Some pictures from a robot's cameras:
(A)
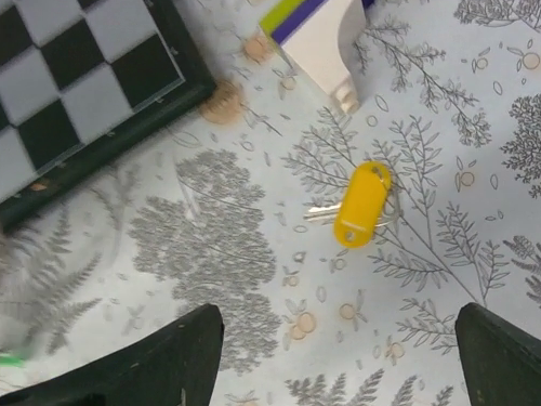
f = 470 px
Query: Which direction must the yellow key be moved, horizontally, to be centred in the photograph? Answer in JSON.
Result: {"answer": "left"}
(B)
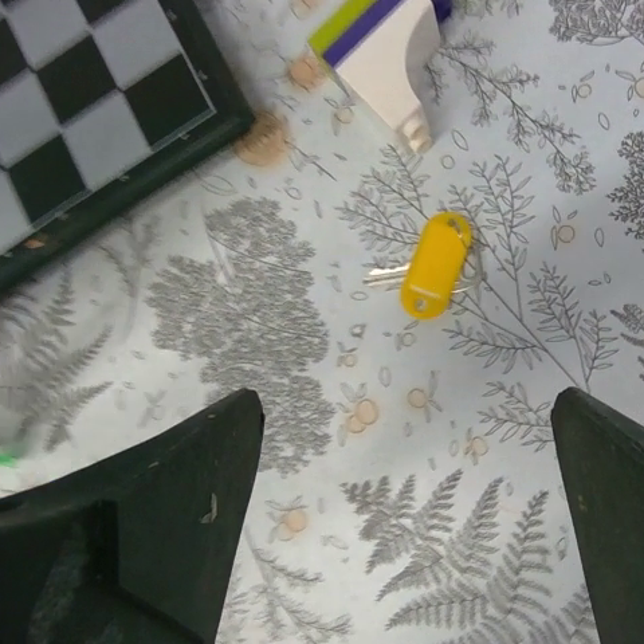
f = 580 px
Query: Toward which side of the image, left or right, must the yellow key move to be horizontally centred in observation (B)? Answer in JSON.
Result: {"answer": "left"}
